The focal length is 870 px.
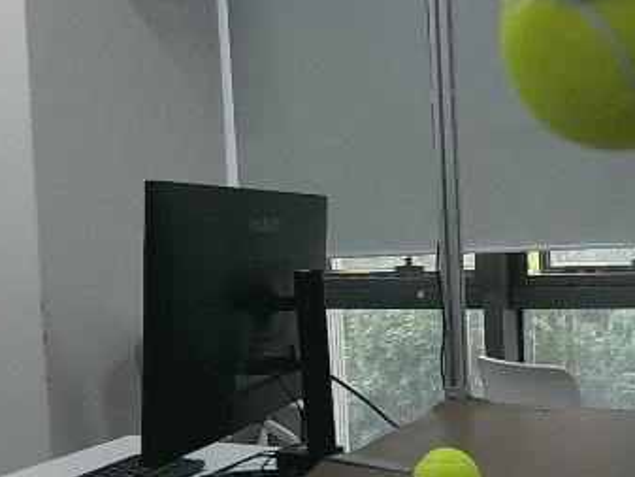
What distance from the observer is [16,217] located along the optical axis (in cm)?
234.1

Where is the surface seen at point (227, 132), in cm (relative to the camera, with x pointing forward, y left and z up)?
(300.4, 29.7, 35.2)

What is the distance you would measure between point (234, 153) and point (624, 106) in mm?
2796

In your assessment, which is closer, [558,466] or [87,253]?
[558,466]

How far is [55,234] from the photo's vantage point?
236.2cm

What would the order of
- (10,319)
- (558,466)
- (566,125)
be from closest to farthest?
(566,125), (558,466), (10,319)

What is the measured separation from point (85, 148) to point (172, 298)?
5.121 feet

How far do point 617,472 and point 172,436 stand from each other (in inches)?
19.78

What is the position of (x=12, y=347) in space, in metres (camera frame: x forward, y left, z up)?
(2.358, 0.778, -0.283)

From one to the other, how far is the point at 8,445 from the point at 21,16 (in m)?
1.097

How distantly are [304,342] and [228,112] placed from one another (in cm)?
191.0

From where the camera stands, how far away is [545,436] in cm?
111.3

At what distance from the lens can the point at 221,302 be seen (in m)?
1.108

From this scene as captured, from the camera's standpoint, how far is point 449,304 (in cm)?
137.4

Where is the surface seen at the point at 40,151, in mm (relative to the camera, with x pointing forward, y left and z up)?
(2339, 695, 218)

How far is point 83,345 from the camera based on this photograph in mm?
2413

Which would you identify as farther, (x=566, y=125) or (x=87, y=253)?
(x=87, y=253)

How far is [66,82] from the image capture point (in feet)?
7.964

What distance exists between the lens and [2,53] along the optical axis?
234.6 cm

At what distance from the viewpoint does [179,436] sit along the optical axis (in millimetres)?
1027

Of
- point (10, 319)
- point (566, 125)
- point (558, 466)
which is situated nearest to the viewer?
point (566, 125)

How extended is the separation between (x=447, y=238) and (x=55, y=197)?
4.367 ft
